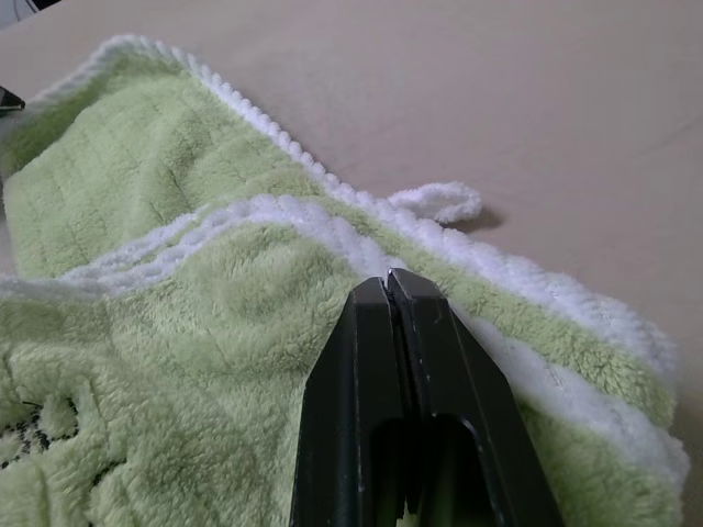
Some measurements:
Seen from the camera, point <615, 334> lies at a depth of 0.079 m.
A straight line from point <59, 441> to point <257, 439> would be 0.037 m long.
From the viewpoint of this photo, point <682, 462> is 0.068 m away.
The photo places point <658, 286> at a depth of 0.111 m.
